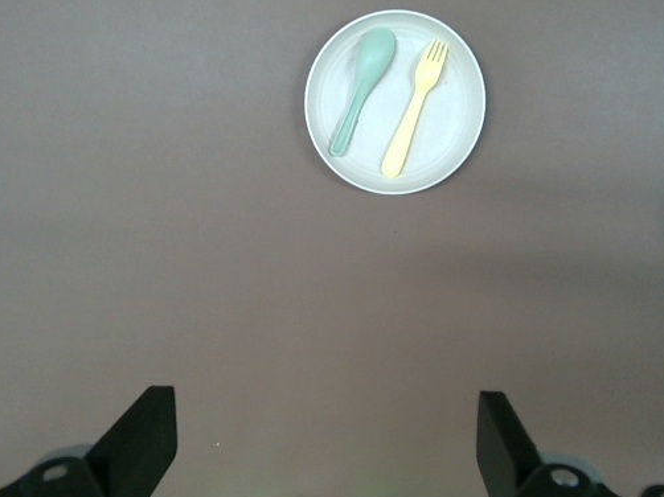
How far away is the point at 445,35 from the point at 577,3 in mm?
151

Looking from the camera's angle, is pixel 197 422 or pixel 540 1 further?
pixel 197 422

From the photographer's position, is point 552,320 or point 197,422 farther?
point 197,422

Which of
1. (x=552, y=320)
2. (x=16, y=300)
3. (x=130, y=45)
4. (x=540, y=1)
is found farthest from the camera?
(x=16, y=300)

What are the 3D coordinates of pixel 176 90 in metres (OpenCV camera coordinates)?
(-0.180, -0.184, 0.597)

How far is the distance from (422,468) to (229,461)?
26.4 centimetres

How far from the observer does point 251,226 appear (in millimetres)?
632

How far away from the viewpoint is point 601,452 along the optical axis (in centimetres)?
67.1

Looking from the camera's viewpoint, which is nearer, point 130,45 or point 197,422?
point 130,45

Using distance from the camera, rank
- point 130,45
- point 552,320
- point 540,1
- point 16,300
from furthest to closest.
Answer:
point 16,300, point 552,320, point 130,45, point 540,1

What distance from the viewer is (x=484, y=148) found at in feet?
1.920

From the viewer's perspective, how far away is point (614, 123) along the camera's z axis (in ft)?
1.850

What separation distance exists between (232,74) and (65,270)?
327 millimetres

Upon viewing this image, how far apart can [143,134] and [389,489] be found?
565mm

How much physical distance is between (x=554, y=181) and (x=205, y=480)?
2.002ft

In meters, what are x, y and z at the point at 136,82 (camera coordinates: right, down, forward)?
(-0.226, -0.193, 0.598)

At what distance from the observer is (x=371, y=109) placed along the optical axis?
581 mm

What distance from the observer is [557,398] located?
657 millimetres

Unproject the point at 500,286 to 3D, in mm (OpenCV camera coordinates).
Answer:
(209, 46, 625)

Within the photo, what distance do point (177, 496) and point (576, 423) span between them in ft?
1.819

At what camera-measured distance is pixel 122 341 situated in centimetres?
68.6

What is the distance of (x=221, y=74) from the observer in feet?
1.929

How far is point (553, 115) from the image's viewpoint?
0.568 m
